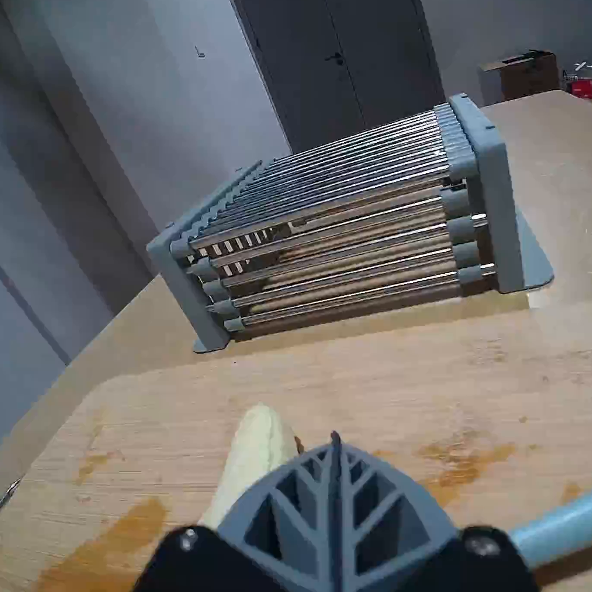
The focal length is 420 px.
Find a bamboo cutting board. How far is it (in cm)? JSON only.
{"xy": [515, 412], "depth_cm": 15.8}
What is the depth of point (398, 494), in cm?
8.2
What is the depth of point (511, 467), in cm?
13.9
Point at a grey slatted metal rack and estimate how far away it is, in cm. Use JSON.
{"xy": [400, 210], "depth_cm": 23.7}
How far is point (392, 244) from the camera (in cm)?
25.0
